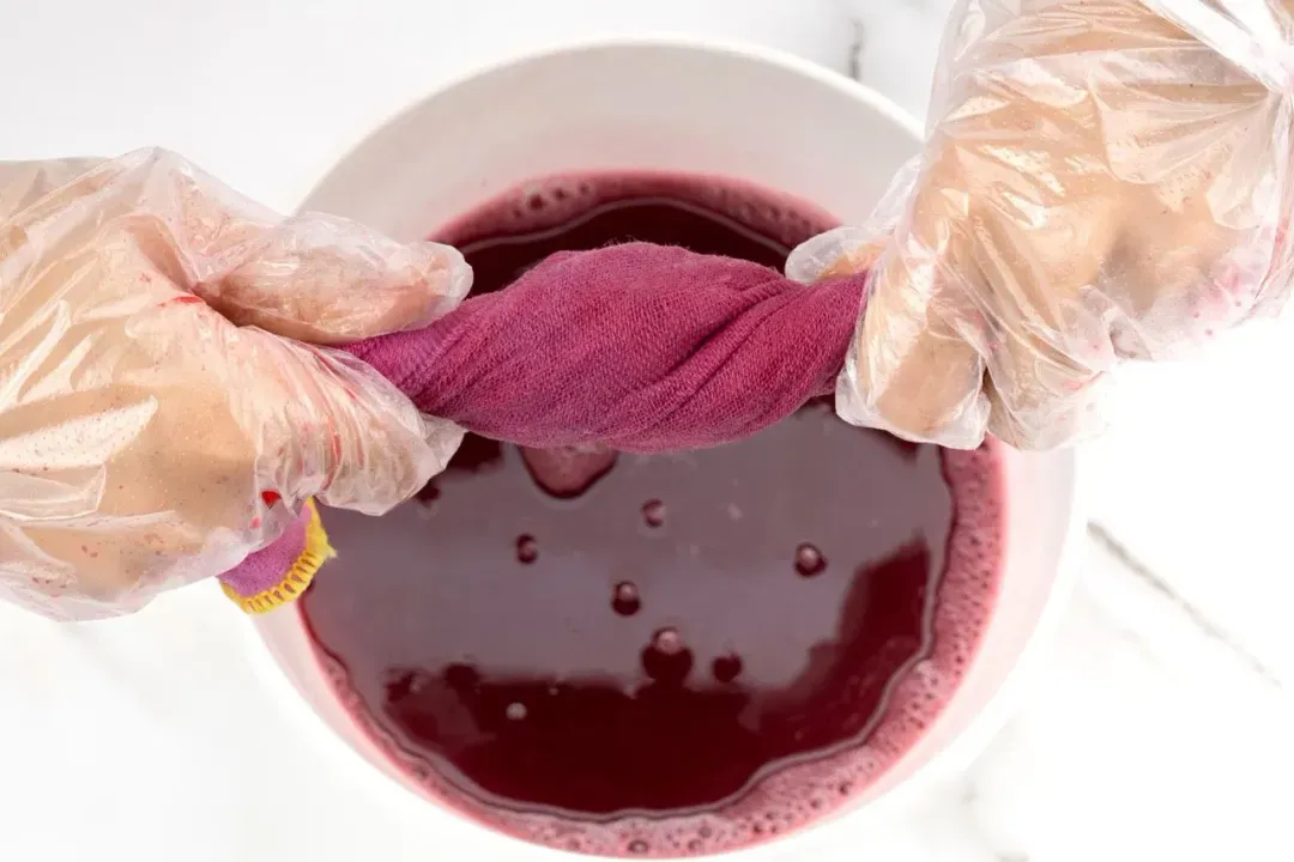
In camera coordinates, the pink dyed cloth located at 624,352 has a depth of 22 inches.
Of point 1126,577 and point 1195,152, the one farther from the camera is point 1126,577.
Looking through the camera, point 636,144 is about 29 inches away.
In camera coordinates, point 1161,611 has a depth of 30 inches.
